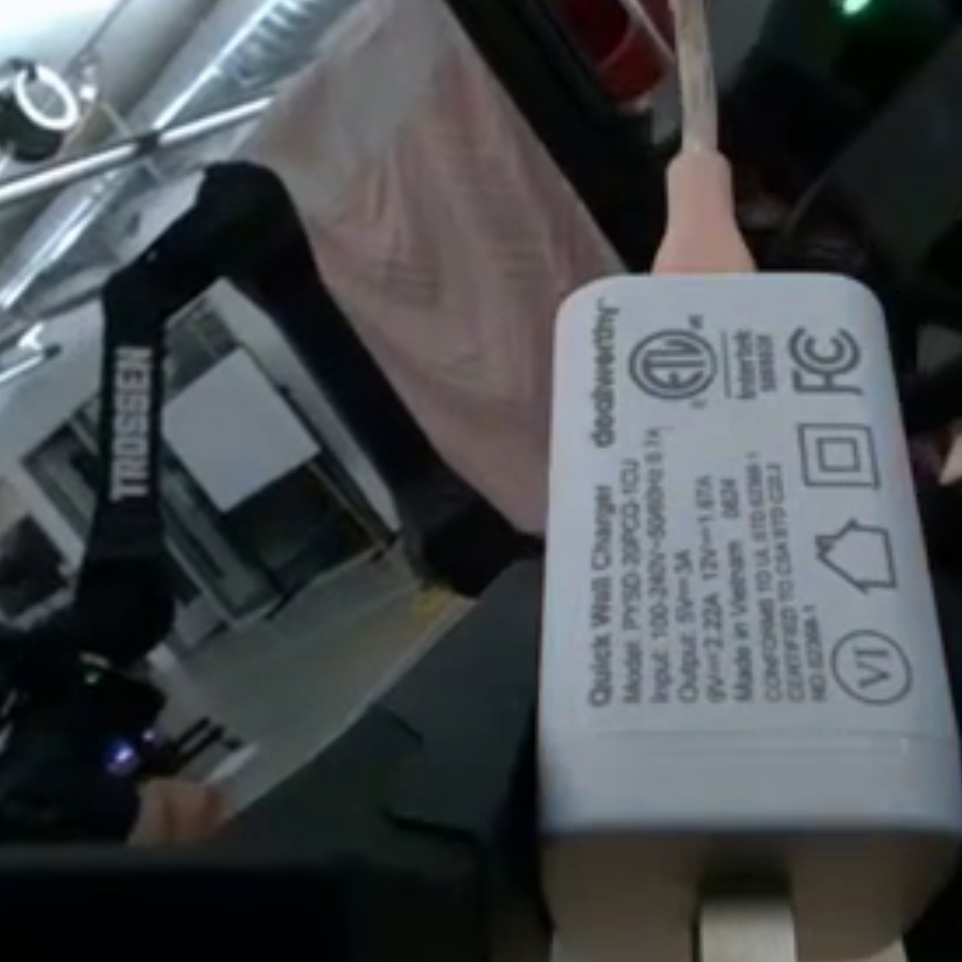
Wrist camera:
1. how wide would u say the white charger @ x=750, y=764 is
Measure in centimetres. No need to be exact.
Just about 3 centimetres.
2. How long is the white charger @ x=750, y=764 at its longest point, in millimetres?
Approximately 43 millimetres.
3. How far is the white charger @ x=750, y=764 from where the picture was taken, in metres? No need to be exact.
The depth is 0.07 metres.
